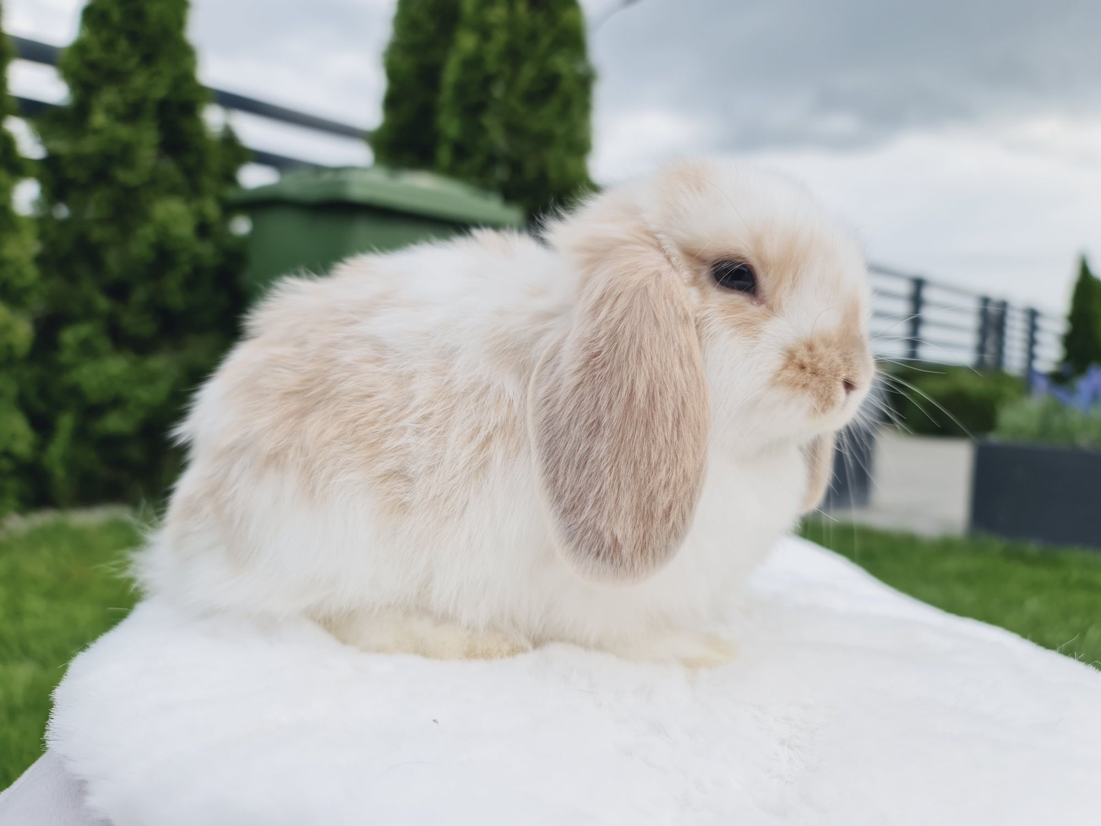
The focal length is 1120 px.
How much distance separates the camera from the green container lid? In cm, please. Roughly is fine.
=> 247cm.
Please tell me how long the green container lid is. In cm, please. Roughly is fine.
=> 65cm.
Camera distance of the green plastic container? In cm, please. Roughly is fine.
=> 251cm.
